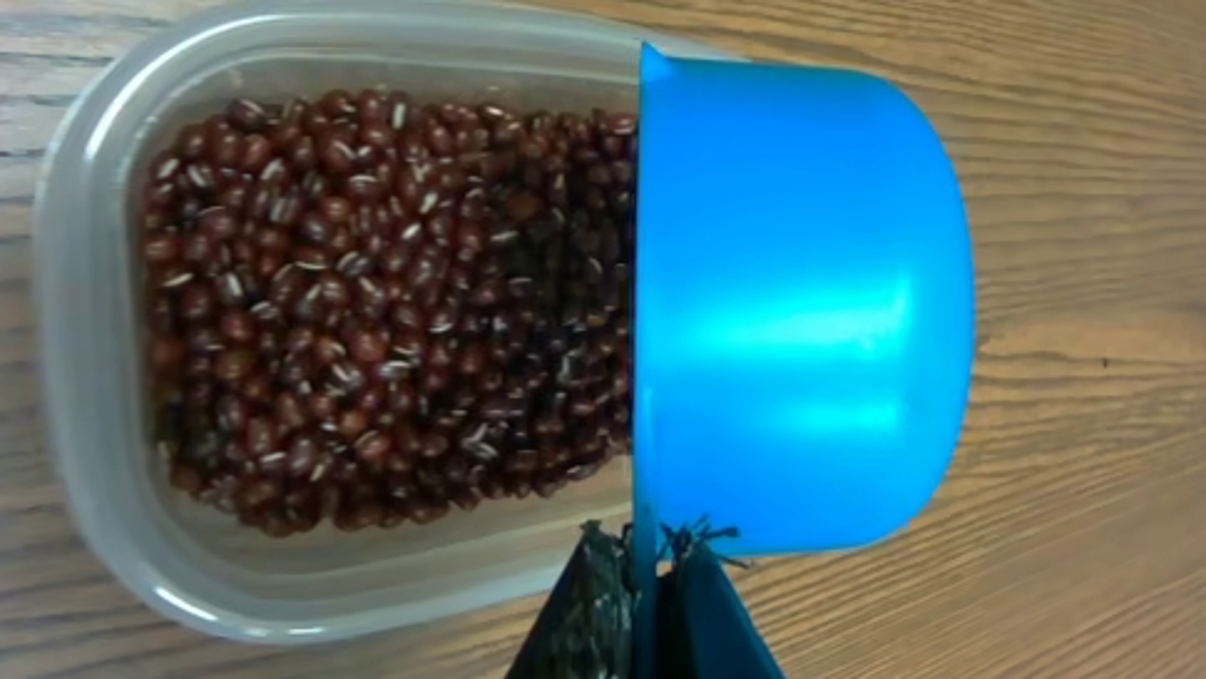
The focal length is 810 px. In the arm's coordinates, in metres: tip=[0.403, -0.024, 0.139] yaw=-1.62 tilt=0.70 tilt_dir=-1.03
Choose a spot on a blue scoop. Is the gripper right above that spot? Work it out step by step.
Blue scoop: at (806, 279)
Going straight down, the gripper lands at: (419, 427)
Gap right in the image ≈ 0.016 m
Gap up in the image ≈ 0.036 m
Image right, in the arm's axes = (cos(yaw), sin(yaw)) = (cos(-1.62), sin(-1.62)) = (-0.049, -0.999)
Image up, in the arm's axes = (-sin(yaw), cos(yaw)) = (0.999, -0.049)
Move = gap right * image right + gap up * image up = 0.016 * (-0.049, -0.999) + 0.036 * (0.999, -0.049) = (0.035, -0.018) m
Target = tip + move = (0.403, -0.024) + (0.035, -0.018) = (0.438, -0.042) m
Length of the move = sqrt(0.035^2 + (-0.018)^2) = 0.039 m
Lined up (within 0.02 m)? 0.039 >= 0.02, so no
